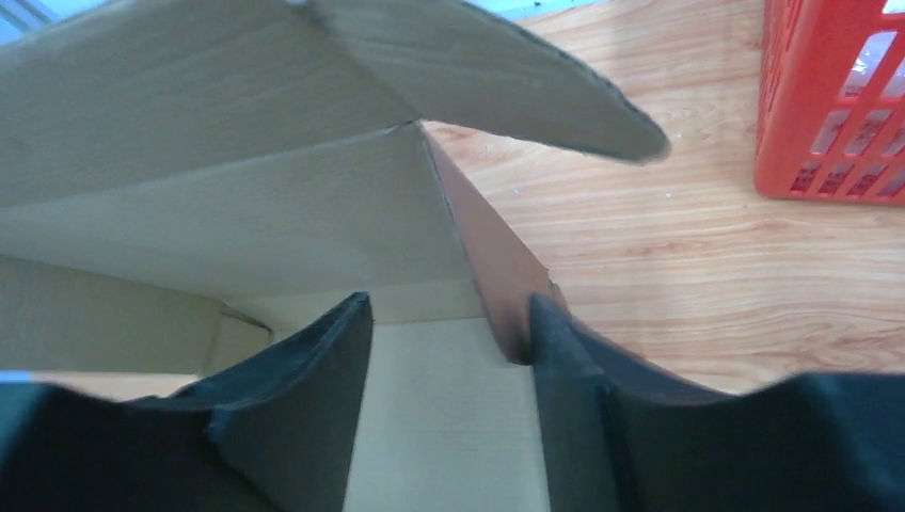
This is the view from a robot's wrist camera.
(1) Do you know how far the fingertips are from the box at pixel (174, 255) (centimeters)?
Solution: approx. 14.1 centimeters
